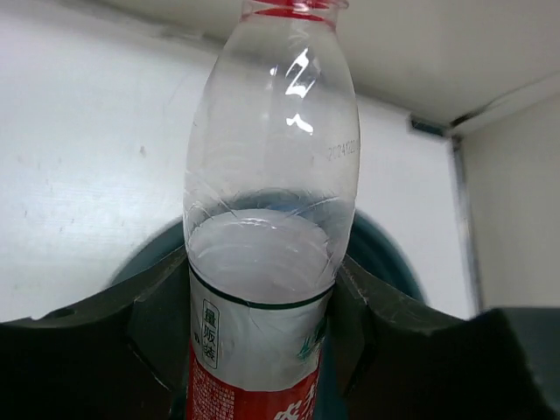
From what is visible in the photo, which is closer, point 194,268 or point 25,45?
point 194,268

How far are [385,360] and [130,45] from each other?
1.588 feet

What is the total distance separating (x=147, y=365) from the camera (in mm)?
86

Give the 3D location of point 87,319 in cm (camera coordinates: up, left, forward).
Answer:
(-2.1, 3.7, 6.7)

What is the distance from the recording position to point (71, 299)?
0.35 metres

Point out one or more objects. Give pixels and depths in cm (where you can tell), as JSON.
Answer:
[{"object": "bottle", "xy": [271, 175]}, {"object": "bin", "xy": [389, 257], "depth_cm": 22.6}]

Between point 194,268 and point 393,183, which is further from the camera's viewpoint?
point 393,183

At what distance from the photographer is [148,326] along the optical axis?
86mm

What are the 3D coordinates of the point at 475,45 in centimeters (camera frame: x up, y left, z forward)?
(25.5, -30.6, 51.4)

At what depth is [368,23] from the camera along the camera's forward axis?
47.1cm

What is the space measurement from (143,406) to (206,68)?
46.6cm

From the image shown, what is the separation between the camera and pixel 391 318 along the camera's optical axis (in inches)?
2.74

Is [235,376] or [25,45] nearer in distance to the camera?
[235,376]

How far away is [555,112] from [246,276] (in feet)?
2.52

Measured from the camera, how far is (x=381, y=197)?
57.4 centimetres

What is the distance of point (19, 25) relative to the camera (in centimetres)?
38.0

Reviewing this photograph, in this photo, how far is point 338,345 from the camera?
0.11 metres

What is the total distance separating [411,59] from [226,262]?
564 mm
